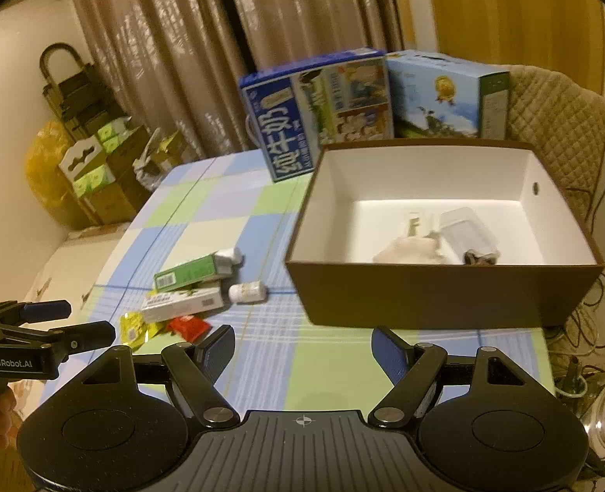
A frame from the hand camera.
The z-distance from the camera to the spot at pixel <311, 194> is 37.1 centimeters.
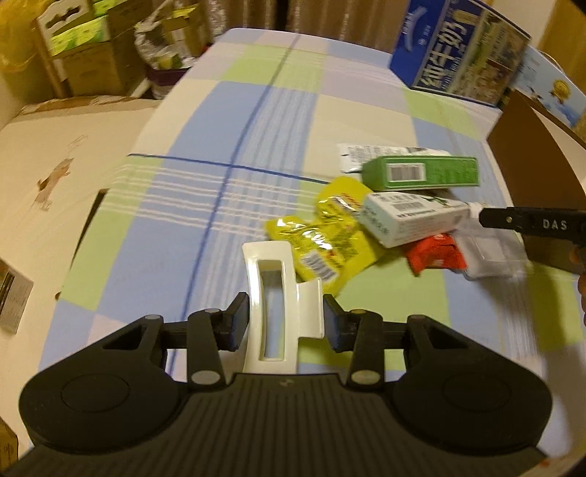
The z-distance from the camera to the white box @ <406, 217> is 19.3 centimeters.
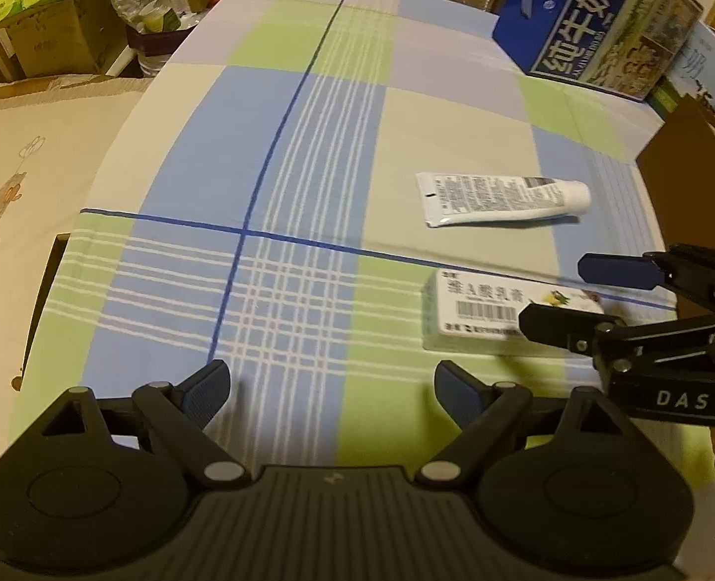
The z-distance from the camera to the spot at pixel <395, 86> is 29.9 centimeters.
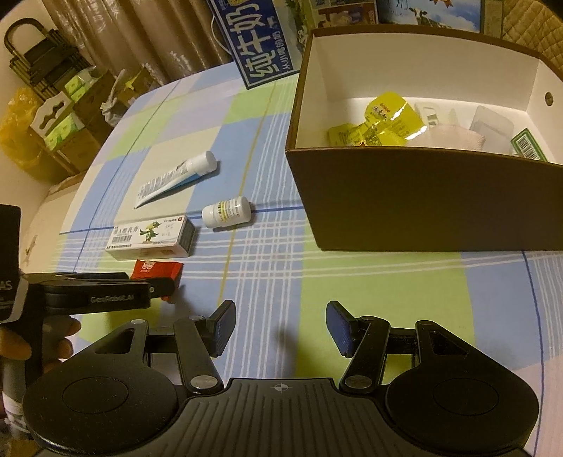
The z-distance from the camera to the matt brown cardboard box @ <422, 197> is 14.7 centimeters.
